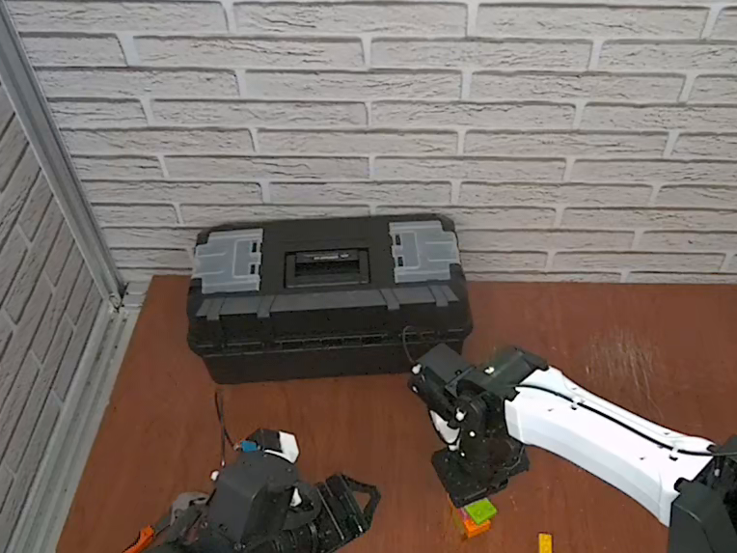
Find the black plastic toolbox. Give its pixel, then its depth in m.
(381, 295), 0.986 m
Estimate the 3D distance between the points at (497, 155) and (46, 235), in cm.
69.1
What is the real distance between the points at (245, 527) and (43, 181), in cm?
74.3
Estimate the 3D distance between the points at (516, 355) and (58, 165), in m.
0.774
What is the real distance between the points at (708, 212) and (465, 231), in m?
0.399
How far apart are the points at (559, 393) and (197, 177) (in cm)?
73.5
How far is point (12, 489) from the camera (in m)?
0.972
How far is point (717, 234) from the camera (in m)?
1.176
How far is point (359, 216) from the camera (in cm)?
114.3
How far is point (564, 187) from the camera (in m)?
1.110
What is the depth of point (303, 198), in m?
1.122
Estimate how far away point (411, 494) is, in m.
0.986
